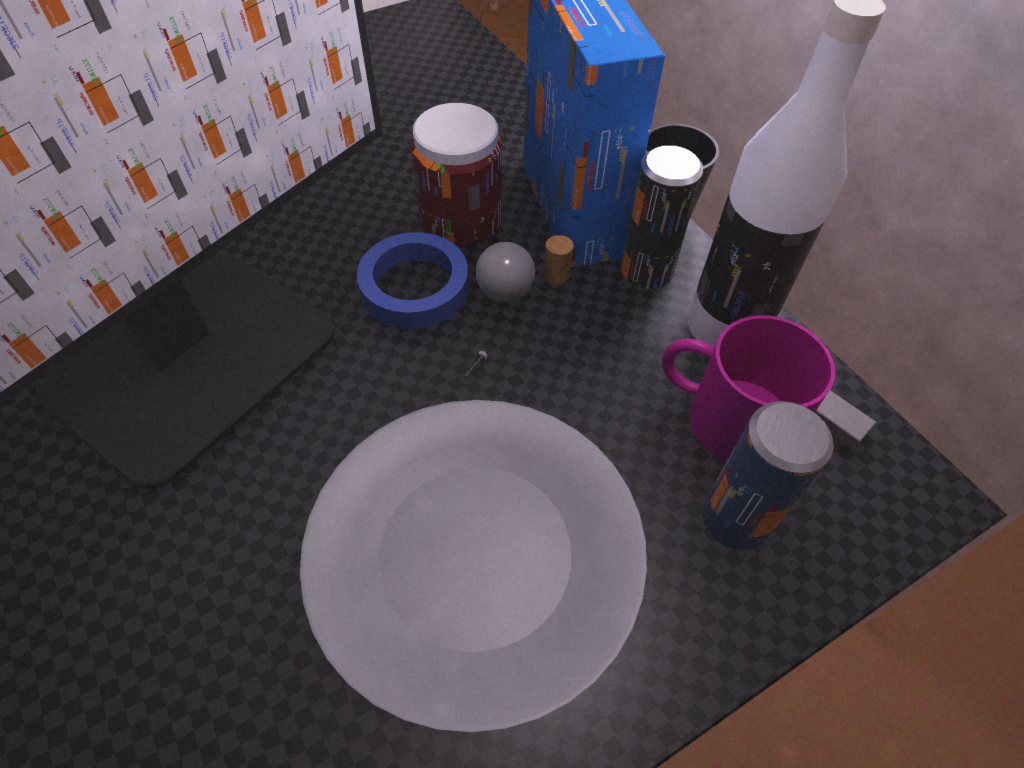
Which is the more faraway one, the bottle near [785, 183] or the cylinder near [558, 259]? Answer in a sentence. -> The cylinder is deeper.
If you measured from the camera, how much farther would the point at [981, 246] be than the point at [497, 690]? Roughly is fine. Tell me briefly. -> About 334 mm further away.
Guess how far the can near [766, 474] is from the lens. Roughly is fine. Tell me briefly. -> 444 mm or so.
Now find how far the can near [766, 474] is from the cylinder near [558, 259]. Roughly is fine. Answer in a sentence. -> That's roughly 309 mm.
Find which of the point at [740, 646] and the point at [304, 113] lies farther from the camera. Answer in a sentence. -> The point at [304, 113] is further away.
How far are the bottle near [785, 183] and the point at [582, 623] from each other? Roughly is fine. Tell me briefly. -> approx 342 mm
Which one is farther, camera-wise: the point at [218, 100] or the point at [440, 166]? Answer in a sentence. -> The point at [440, 166] is the farther one.
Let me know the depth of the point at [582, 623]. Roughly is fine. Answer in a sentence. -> It's about 493 mm away.
